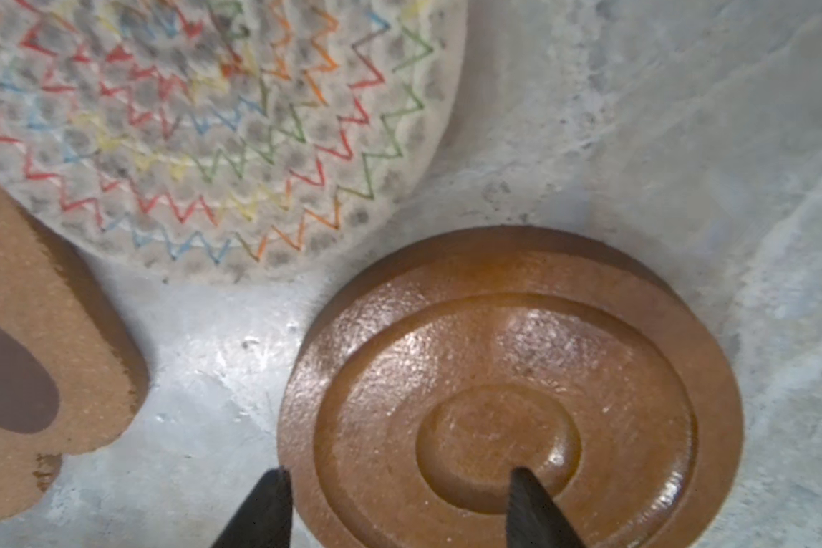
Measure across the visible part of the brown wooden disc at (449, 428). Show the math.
True size ≈ 11.1 cm
Endpoints: (279, 464), (730, 369)
Size in the image = √((730 - 279)² + (464 - 369)²) = 461 px
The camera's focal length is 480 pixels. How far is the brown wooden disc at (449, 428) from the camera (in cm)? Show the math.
Depth = focal length · true size / size in the image = 480 · 11.1 / 461 = 11.6 cm
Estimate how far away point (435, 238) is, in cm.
10.8
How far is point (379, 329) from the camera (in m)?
0.111
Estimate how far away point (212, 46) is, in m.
0.092
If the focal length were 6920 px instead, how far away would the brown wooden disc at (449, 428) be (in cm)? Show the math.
Depth = focal length · true size / size in the image = 6920 · 11.1 / 461 = 166.6 cm
